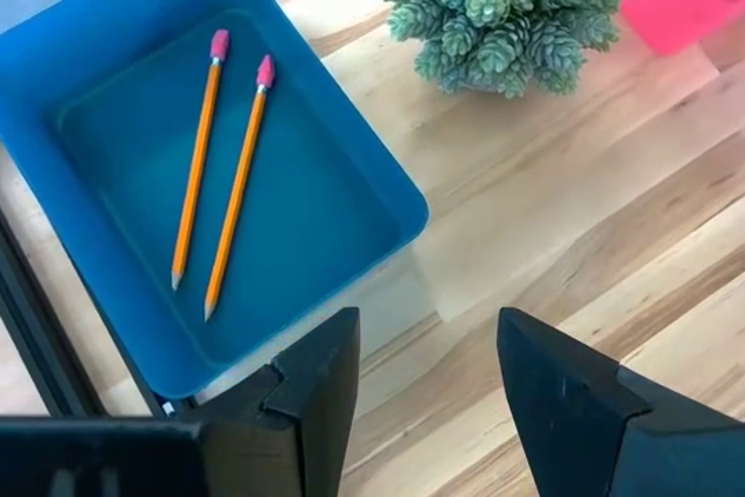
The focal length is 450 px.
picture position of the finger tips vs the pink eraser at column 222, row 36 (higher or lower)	lower
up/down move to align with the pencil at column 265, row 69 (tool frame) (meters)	up by 0.070
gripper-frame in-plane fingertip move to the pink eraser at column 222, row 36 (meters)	left by 0.143; up by 0.095
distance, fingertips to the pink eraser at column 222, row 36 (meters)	0.327
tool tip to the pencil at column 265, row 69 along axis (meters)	0.264
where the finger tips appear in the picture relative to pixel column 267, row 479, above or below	above
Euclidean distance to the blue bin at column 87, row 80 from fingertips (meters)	0.358
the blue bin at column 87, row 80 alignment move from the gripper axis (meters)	left by 0.241; up by 0.063
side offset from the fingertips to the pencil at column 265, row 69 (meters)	left by 0.109
